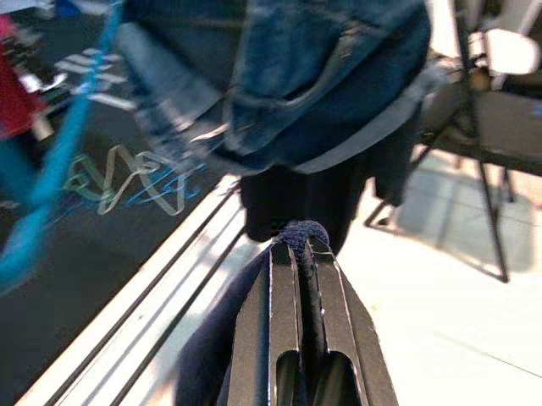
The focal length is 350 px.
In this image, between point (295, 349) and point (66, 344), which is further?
point (66, 344)

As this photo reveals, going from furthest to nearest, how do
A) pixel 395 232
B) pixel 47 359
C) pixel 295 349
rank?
pixel 395 232 → pixel 47 359 → pixel 295 349

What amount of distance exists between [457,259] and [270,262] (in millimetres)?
1081

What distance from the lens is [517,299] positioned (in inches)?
36.44

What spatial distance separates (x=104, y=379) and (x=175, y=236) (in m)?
0.45

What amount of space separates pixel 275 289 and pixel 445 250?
3.571 ft

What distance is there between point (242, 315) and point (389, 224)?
3.641ft

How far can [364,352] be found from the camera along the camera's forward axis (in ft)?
0.22

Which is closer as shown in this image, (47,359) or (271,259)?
(271,259)

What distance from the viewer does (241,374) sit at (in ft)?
0.20

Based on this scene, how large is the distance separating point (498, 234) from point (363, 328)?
3.517ft

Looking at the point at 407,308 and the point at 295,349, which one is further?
the point at 407,308

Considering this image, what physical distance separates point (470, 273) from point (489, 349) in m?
0.21

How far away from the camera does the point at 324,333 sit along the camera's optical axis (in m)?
0.07

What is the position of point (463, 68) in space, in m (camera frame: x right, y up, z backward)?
(0.424, 0.302, -0.780)

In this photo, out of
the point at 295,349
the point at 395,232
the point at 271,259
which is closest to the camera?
the point at 295,349

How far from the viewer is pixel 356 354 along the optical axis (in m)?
0.07

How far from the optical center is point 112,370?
820 mm

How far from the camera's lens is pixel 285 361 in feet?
0.21

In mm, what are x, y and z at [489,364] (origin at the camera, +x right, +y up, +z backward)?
(511, -383, -827)

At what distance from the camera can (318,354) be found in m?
0.07

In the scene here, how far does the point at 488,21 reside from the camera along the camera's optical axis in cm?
82.6

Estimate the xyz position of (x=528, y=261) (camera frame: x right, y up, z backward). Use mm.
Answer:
(729, -169, -1001)
